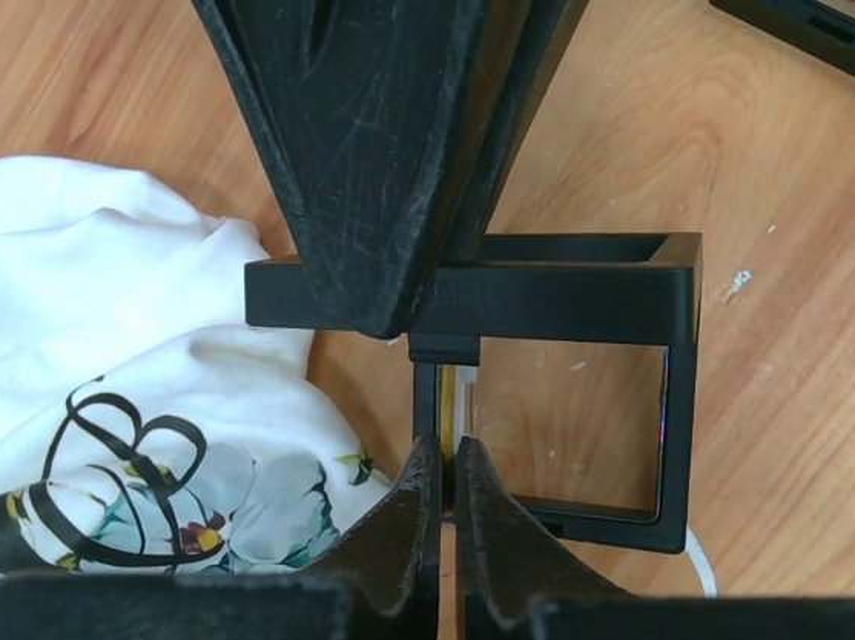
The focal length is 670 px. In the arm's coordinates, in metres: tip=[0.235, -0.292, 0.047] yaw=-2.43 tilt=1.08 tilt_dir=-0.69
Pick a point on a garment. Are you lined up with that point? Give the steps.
Garment: pixel (56, 418)
Spot straight below the gripper: (490, 458)
Offset right in the image ≈ -0.101 m
Offset up in the image ≈ 0.007 m
Image right, in the arm's axes = (cos(yaw), sin(yaw)) = (cos(-2.43), sin(-2.43)) = (-0.757, -0.653)
Image up, in the arm's axes = (-sin(yaw), cos(yaw)) = (0.653, -0.757)
Move = offset right × image right + offset up × image up = -0.101 × (-0.757, -0.653) + 0.007 × (0.653, -0.757) = (0.081, 0.061) m
Goal = tip + move = (0.235, -0.292) + (0.081, 0.061) = (0.316, -0.231) m
Length of the move = √(0.081² + 0.061²) = 0.101 m
Lined up (within 0.02 m)? 0.101 ≥ 0.02, so no
